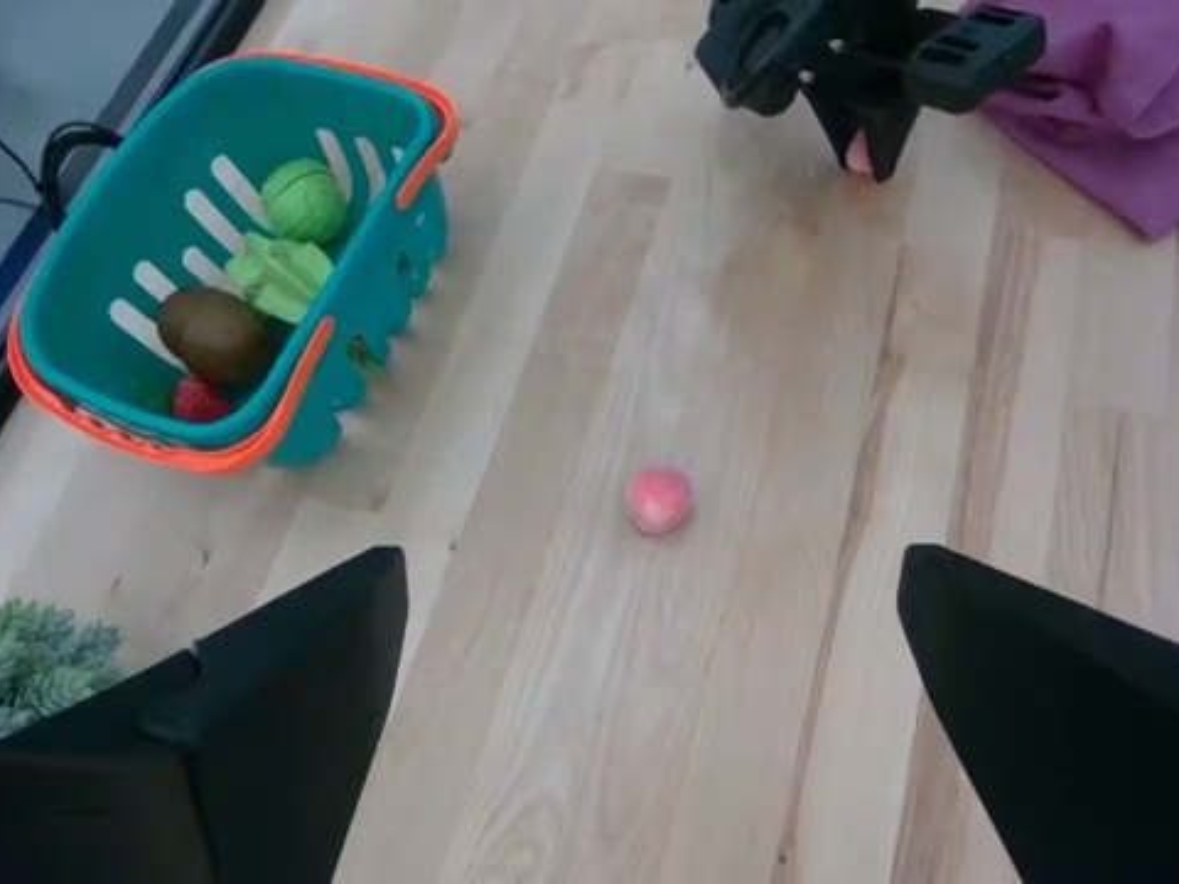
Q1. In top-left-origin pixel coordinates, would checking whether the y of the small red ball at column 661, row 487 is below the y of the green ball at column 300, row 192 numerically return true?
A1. No.

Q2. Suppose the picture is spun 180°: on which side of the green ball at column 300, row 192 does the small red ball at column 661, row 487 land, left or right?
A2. Left.

